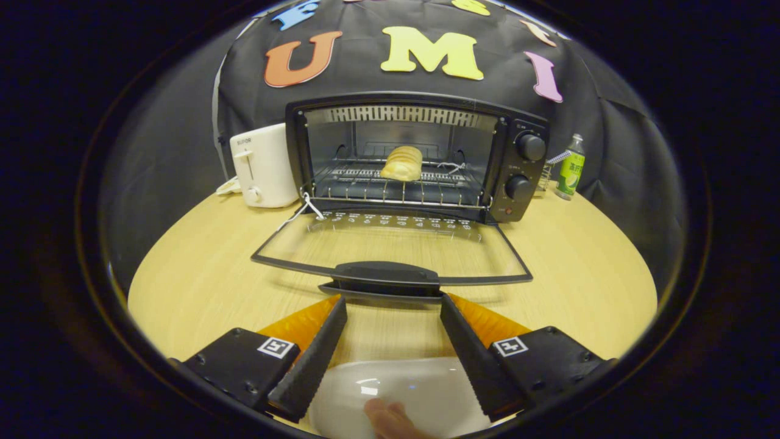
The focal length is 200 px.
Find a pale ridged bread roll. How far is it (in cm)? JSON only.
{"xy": [402, 169], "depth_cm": 22.7}
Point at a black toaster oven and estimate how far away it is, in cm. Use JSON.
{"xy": [480, 141], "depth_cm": 23.0}
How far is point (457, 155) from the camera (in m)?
0.35
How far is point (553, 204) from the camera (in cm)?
34.2
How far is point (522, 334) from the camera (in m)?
0.07
